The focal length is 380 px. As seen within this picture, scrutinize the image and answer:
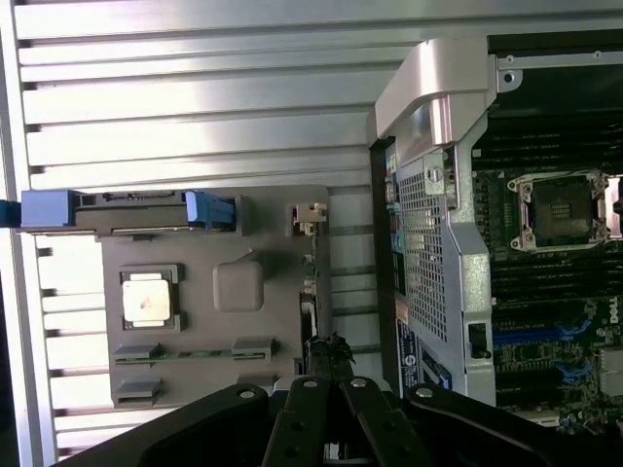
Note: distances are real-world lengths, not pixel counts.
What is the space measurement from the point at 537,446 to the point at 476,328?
0.464 ft

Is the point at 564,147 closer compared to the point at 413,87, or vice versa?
the point at 413,87

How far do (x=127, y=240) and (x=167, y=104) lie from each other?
0.139 metres

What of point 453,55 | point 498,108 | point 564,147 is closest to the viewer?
point 453,55

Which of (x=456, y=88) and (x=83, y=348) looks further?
(x=83, y=348)

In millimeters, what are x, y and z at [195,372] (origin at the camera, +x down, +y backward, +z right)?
(131, -371, -112)

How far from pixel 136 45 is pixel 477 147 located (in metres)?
0.340

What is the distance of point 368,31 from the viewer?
36.9 cm

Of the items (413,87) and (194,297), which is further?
(194,297)

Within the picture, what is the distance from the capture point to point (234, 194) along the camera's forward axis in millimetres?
330

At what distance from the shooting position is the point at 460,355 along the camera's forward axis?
21.7cm

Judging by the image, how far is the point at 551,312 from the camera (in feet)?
1.195

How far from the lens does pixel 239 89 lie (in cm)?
37.0

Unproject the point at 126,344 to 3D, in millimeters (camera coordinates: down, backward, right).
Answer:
(103, -366, -177)

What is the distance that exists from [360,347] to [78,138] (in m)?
0.345

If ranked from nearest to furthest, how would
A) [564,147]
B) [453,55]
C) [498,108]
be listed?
[453,55]
[498,108]
[564,147]

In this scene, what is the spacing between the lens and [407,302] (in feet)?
1.061

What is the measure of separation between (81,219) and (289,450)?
0.647 ft

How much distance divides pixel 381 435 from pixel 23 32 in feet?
1.554

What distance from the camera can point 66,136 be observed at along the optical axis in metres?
0.370

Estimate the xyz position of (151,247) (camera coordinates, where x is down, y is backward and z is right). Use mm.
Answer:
(9, -364, -152)

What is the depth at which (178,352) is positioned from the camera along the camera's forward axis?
367mm

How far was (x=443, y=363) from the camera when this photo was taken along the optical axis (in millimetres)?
246
